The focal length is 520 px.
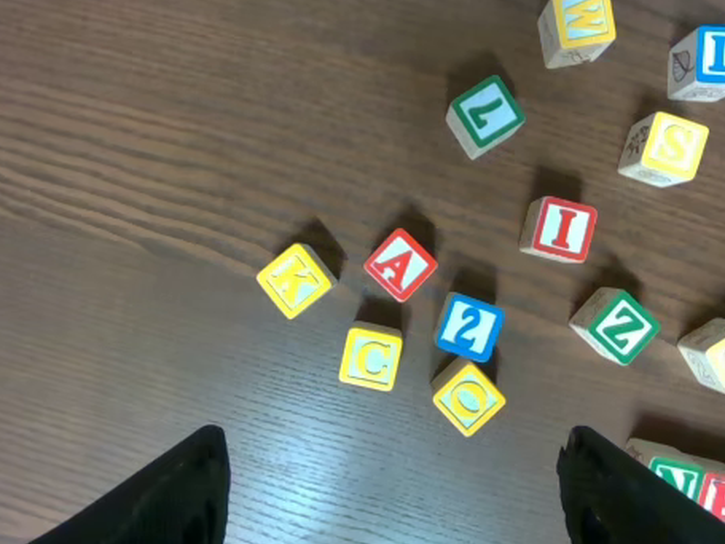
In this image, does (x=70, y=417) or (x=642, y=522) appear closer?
(x=642, y=522)

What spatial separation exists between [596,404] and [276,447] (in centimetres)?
19.3

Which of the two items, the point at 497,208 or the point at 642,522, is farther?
the point at 497,208

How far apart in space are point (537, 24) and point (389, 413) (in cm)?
24.5

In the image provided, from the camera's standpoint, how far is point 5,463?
0.32 m

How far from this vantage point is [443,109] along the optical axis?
0.991ft

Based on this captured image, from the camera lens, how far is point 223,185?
1.021ft

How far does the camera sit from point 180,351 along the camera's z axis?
315 mm

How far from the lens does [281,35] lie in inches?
12.10

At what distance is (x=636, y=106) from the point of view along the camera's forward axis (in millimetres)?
295

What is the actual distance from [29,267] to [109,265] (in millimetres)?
49

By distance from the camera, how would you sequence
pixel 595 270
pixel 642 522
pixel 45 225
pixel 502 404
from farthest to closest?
pixel 45 225
pixel 595 270
pixel 502 404
pixel 642 522

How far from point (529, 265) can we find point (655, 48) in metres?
0.15

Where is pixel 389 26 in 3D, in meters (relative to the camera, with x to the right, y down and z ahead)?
(0.016, -0.144, 0.303)

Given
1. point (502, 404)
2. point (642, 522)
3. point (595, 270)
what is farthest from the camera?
point (595, 270)

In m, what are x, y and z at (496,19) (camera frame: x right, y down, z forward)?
(0.079, -0.148, 0.299)

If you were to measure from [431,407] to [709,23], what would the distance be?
280 mm

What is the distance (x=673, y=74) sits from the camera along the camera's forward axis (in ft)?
0.94

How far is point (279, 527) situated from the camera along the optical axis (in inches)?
12.35

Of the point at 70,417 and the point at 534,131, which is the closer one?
the point at 534,131

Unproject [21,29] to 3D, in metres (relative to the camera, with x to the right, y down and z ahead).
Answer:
(-0.203, -0.144, 0.317)

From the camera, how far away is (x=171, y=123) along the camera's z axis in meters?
0.31

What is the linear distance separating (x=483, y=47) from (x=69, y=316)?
29.4 cm
